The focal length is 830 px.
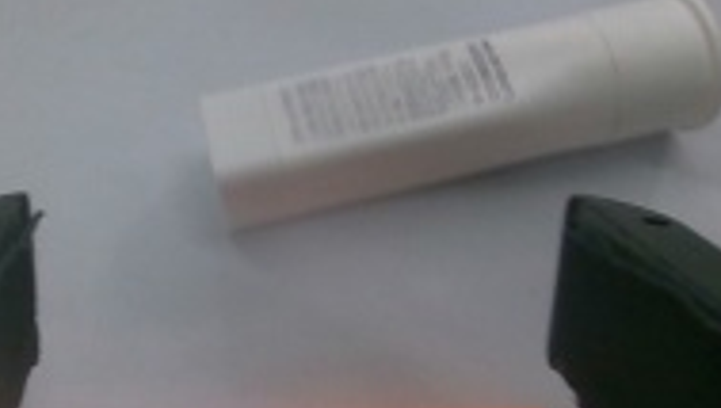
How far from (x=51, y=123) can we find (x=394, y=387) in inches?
3.38

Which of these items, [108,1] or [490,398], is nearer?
[490,398]

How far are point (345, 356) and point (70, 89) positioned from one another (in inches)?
3.15

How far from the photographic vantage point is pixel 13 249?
0.280 feet

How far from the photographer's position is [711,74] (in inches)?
5.96

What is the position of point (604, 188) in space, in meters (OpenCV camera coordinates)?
(0.044, -0.003, 0.163)

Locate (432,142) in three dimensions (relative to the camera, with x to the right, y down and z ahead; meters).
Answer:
(0.012, -0.010, 0.145)

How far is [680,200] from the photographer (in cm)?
16.3

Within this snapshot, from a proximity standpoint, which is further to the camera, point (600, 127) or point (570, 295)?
point (600, 127)

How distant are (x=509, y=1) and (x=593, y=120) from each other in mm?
46

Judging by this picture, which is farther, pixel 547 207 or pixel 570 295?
pixel 547 207

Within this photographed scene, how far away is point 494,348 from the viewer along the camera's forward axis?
5.79 inches

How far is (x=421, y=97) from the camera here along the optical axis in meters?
0.14

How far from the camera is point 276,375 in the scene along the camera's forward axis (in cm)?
14.2

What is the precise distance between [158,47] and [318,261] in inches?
2.39

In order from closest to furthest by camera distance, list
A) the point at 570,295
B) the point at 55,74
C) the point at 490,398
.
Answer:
the point at 570,295 → the point at 490,398 → the point at 55,74

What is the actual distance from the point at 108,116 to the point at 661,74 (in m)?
0.10

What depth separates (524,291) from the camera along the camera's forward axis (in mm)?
152

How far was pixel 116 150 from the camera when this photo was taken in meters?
0.16

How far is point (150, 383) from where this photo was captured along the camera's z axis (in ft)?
0.46

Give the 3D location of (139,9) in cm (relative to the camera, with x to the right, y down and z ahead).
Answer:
(-4.9, -4.3, 17.9)

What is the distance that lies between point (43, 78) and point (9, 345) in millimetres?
99

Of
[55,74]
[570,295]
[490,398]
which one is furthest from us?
[55,74]
